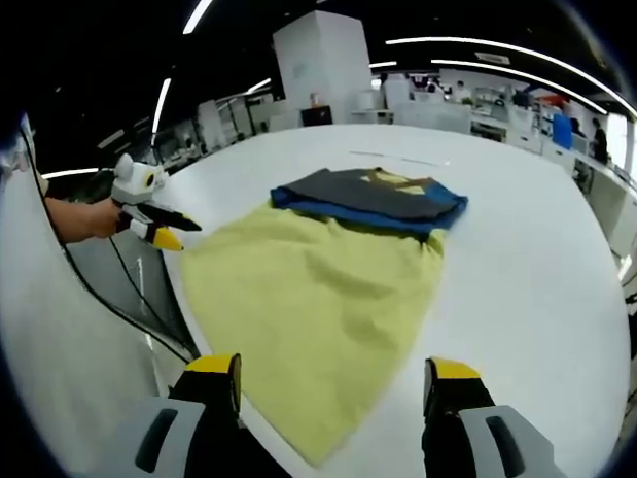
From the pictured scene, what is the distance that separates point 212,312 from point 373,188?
310 mm

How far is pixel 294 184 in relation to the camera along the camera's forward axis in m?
0.402

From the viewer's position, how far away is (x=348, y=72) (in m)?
2.456

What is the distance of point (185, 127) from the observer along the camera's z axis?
4285mm

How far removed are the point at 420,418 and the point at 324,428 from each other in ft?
0.210

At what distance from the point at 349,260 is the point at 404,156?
43.4 centimetres

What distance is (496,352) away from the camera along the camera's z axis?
110 millimetres

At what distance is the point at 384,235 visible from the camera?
248 mm

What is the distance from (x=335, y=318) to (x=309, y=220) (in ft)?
0.562

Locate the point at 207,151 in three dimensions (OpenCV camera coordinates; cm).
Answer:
(-288.7, -231.0, 484.0)

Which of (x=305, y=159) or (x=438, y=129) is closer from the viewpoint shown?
(x=305, y=159)

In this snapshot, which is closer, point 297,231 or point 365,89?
point 297,231

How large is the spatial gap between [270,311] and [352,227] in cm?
14.8

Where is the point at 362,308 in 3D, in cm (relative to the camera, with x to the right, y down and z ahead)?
(3.7, 5.8, 17.4)

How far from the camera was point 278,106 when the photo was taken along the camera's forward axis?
324.3 cm

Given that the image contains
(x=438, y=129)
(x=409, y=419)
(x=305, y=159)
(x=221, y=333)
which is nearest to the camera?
(x=409, y=419)

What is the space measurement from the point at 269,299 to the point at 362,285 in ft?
0.311

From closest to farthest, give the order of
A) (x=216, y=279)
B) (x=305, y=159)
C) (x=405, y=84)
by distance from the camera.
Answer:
(x=216, y=279), (x=305, y=159), (x=405, y=84)

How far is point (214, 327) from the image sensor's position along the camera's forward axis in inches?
7.58

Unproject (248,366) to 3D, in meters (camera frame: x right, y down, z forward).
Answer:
(-0.059, 0.104, 0.152)

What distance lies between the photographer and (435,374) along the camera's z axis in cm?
7.0

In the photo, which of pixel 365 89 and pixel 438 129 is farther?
pixel 365 89

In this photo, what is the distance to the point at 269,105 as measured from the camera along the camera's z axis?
4.251 meters
